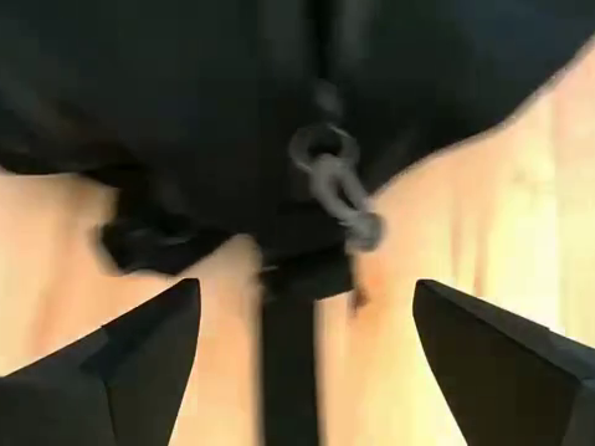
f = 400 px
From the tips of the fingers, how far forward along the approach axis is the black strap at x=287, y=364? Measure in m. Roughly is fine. roughly 0.04 m
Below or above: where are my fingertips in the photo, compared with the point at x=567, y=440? above
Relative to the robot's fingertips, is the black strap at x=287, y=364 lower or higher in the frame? lower
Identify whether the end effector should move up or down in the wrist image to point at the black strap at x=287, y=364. down
